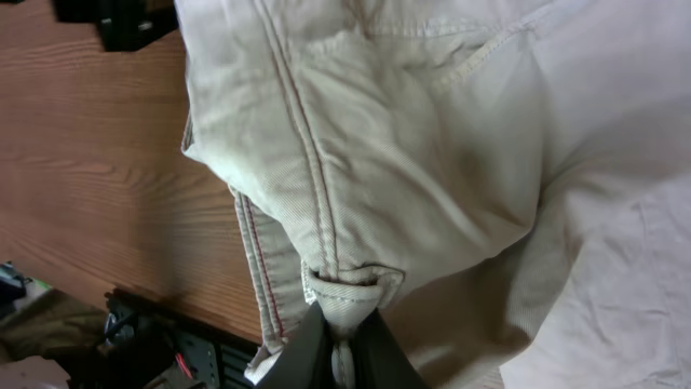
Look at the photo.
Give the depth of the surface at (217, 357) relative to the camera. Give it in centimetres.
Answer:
approximately 43.6 centimetres
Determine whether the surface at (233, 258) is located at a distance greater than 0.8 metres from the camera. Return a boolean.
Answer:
false
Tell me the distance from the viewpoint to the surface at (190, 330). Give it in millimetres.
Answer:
approximately 453 millimetres
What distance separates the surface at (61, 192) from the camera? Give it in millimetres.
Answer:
approximately 569 millimetres
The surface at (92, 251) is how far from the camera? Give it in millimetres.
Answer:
approximately 569 millimetres
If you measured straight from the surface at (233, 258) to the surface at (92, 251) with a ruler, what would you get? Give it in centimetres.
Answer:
approximately 32.5 centimetres
